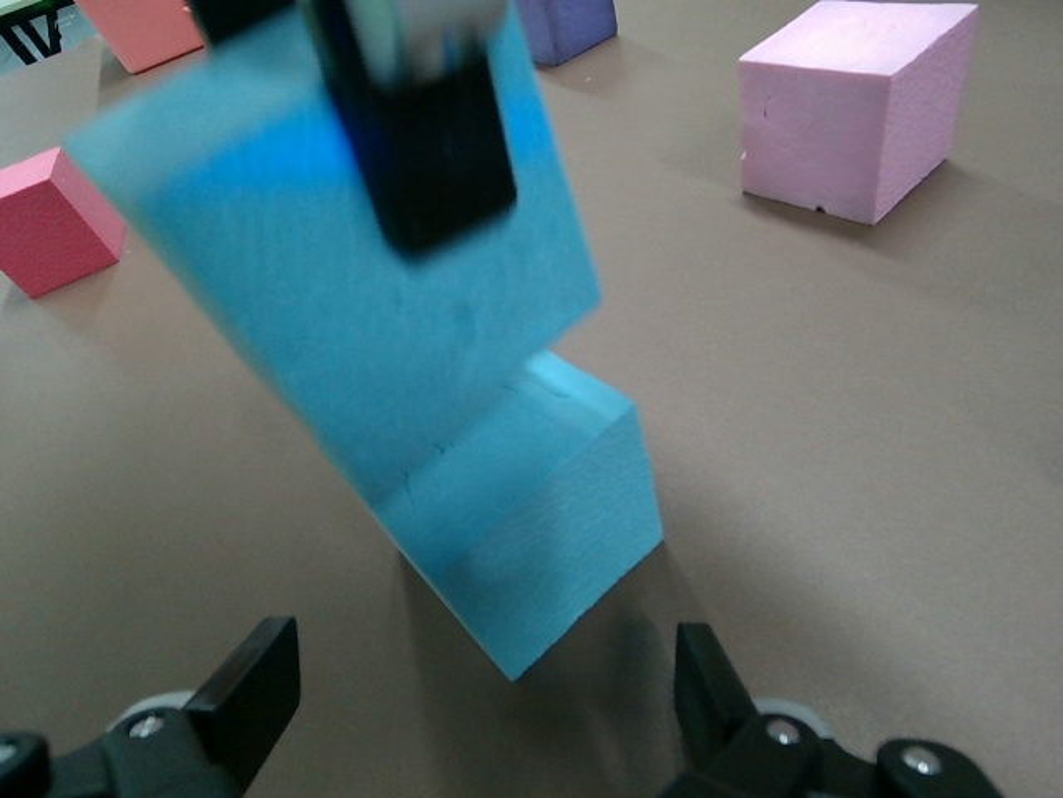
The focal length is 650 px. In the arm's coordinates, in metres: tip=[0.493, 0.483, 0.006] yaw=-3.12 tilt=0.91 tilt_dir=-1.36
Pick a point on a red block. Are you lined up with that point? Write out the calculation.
Red block: at (60, 231)
Spot straight below the gripper: (493, 635)
Gap right in the image: about -0.279 m
Gap up in the image: about 0.280 m
Image right, in the arm's axes = (cos(yaw), sin(yaw)) = (cos(-3.12), sin(-3.12)) = (-1.000, -0.022)
Image up, in the arm's axes = (-sin(yaw), cos(yaw)) = (0.022, -1.000)
Move = gap right * image right + gap up * image up = -0.279 * (-1.000, -0.022) + 0.280 * (0.022, -1.000) = (0.285, -0.274) m
New position = tip + move = (0.493, 0.483) + (0.285, -0.274) = (0.778, 0.209) m
Distance to move = sqrt(0.285^2 + (-0.274)^2) = 0.395 m
Lined up (within 0.02 m)? 0.395 >= 0.02, so no
